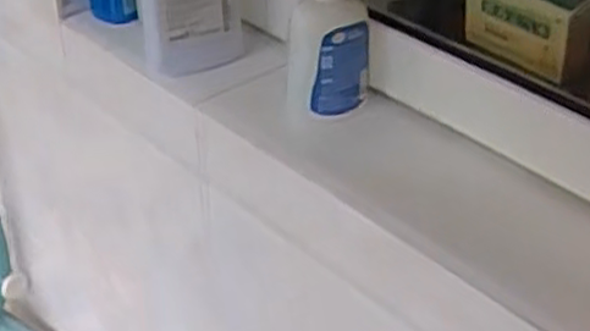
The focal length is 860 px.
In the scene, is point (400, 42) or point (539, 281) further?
point (400, 42)

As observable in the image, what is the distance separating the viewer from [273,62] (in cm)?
73.9

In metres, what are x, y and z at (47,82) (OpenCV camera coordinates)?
(-0.268, -0.091, 0.952)

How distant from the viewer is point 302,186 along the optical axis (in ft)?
2.103

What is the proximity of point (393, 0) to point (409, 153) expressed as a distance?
0.779ft

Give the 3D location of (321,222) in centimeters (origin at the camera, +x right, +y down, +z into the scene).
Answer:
(2.0, 4.3, 65.0)

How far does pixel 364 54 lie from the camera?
65.4 cm

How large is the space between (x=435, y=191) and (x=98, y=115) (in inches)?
17.67

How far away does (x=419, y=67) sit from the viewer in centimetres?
63.5

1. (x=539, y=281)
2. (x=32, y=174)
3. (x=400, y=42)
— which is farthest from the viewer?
(x=32, y=174)

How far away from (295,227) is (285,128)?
88 mm

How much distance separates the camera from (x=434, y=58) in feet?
2.062

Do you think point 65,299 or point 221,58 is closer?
point 221,58

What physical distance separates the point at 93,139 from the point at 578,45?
1.723 feet

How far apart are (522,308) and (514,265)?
0.033 metres

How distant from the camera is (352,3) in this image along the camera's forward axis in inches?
25.24

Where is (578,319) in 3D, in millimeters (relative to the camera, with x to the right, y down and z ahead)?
(166, 90, 496)

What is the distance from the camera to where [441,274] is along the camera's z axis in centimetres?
54.3

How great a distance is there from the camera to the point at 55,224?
1.143m

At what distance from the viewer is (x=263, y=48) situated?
760mm

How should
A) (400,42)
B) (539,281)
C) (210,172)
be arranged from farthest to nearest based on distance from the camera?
(210,172), (400,42), (539,281)

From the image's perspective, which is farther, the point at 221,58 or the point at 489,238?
the point at 221,58

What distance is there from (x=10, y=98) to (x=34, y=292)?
0.316 m
